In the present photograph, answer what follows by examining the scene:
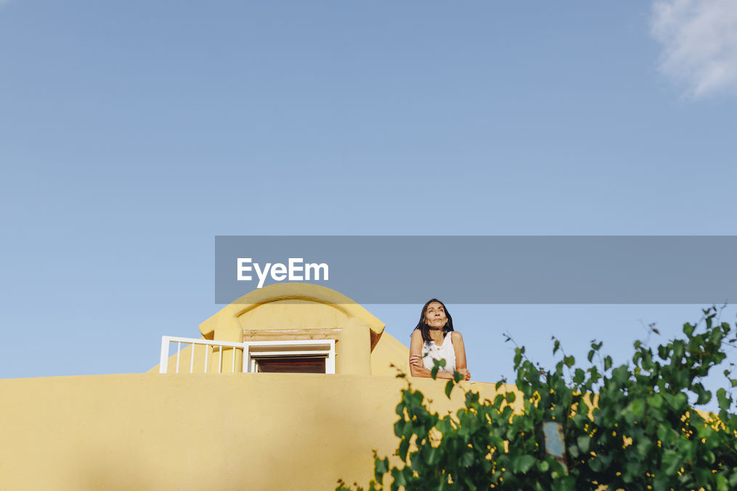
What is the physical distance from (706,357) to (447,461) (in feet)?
3.58

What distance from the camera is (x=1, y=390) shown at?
5040mm

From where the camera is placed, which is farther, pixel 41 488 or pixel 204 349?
pixel 204 349

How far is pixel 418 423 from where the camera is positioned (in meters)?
2.46

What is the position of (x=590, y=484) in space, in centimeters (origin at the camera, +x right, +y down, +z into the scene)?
(86, 93, 269)

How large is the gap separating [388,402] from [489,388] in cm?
83

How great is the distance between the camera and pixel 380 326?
31.4 ft

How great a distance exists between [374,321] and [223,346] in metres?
2.22

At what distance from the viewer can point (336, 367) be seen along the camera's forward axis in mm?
9106

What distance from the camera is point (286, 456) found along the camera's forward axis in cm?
478

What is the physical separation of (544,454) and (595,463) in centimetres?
20

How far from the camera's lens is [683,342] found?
271 cm

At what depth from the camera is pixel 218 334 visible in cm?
945

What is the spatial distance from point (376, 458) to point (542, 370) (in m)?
0.77

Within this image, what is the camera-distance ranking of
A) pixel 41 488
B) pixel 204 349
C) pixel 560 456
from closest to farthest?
pixel 560 456, pixel 41 488, pixel 204 349

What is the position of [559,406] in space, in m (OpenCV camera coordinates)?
(0.72, 0.61, 2.61)

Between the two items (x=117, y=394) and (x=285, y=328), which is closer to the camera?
(x=117, y=394)

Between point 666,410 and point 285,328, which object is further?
point 285,328

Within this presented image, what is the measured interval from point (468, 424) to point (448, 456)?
0.45ft

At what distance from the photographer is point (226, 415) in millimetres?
4874

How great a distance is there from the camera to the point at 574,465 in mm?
2657

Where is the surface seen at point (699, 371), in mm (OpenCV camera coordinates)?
(1289, 495, 2724)

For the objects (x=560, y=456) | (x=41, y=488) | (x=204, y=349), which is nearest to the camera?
(x=560, y=456)
